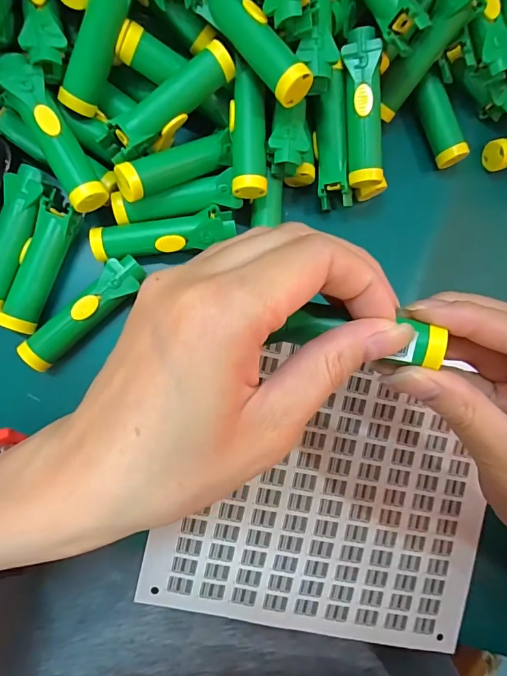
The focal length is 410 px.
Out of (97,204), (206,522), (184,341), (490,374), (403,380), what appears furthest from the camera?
(206,522)

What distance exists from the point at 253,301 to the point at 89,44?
189 millimetres

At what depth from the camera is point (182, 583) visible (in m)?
0.251

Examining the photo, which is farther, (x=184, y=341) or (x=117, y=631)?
(x=117, y=631)

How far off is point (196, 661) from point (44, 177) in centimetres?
30.6

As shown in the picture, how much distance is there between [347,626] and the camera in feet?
0.854

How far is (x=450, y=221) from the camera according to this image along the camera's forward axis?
0.295m

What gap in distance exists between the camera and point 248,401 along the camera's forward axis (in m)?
0.132

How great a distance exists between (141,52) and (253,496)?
254 millimetres

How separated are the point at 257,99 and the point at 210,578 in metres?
0.281

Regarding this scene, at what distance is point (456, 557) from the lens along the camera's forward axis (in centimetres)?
26.7

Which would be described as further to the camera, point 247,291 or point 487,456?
point 487,456

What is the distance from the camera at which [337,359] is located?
14.0cm

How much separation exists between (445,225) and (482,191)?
3.2 cm

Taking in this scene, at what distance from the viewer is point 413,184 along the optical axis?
27.7 cm

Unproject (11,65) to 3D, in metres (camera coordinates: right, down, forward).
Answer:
(-0.123, -0.139, 0.209)

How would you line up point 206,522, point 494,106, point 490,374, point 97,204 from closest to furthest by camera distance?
point 490,374 → point 97,204 → point 206,522 → point 494,106

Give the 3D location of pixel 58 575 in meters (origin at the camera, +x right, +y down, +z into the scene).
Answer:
(-0.158, 0.192, 0.331)

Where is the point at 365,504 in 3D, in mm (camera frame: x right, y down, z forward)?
(70, 105, 258)

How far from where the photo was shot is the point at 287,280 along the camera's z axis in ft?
0.390

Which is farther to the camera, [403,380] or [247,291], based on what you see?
[403,380]

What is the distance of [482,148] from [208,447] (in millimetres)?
286

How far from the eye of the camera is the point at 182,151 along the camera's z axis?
23.6 cm
